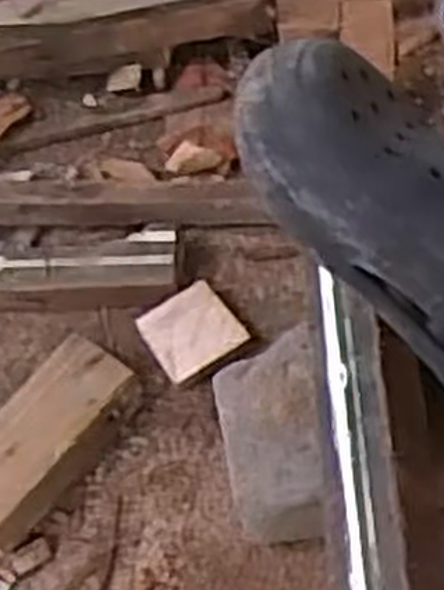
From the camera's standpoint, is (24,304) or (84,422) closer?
(84,422)

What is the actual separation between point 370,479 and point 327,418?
5.5 centimetres

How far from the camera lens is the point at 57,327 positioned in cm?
77.7

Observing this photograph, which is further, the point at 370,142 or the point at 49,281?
the point at 49,281

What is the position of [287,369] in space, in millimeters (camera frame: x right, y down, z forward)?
(40, 45, 648)

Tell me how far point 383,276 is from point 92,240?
30.6 centimetres

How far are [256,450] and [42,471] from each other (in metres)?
0.147

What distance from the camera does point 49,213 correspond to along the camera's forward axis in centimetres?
80.0

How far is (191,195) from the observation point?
0.786m

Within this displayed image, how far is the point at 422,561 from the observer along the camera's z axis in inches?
20.51

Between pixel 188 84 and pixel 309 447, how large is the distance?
371 millimetres

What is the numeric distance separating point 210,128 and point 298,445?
31.1 cm

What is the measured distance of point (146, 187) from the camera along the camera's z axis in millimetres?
797

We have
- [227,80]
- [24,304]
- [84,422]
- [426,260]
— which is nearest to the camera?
[426,260]

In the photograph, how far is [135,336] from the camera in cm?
75.3

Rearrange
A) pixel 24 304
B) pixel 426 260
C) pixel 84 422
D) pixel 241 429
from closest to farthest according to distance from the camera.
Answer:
pixel 426 260
pixel 241 429
pixel 84 422
pixel 24 304

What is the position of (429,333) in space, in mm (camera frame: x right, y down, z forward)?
(114, 21, 584)

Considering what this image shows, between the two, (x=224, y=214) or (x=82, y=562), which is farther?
(x=224, y=214)

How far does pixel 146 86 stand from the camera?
2.883ft

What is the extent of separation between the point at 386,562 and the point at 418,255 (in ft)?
0.512

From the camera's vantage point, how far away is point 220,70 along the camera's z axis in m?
0.884

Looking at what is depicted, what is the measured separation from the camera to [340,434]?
58.2 cm

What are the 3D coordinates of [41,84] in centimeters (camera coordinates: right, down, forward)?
(-14.7, -17.2, 90.0)
